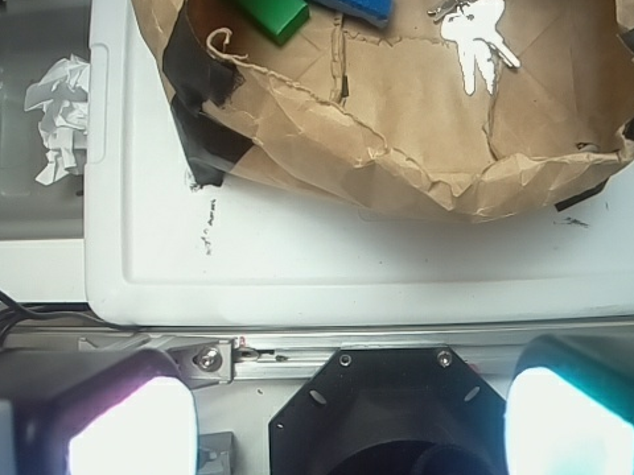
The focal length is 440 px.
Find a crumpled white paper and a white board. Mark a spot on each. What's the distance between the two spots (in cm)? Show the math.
Crumpled white paper: at (62, 111), depth ~ 29.9 cm
White board: at (371, 257), depth ~ 28.2 cm
Gap across the image ~ 23.9 cm
Depth gap = 29.9 - 28.2 = 1.7 cm
Straight-line distance = sqrt(gap across the image**2 + depth gap**2) = sqrt(23.9**2 + 1.7**2) = 24.0 cm
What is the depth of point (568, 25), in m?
0.277
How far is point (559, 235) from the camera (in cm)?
28.0
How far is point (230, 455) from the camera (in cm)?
27.1
